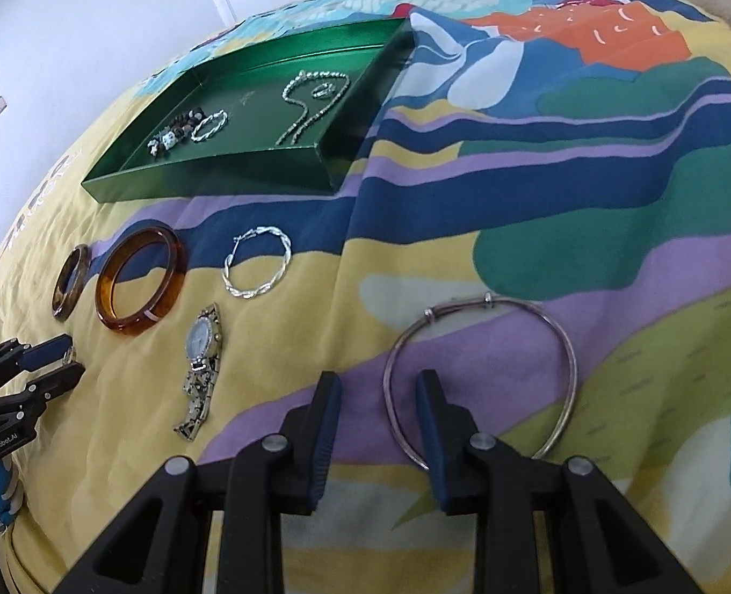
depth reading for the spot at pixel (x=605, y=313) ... 9.5 cm.
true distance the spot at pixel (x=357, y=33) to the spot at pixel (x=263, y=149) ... 21.8 cm.
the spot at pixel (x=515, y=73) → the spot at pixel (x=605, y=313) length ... 16.9 cm.
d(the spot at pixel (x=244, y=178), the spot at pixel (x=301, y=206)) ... 4.2 cm.
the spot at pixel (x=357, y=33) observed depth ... 24.9 cm.
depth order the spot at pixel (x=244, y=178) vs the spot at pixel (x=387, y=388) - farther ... The spot at pixel (x=244, y=178).
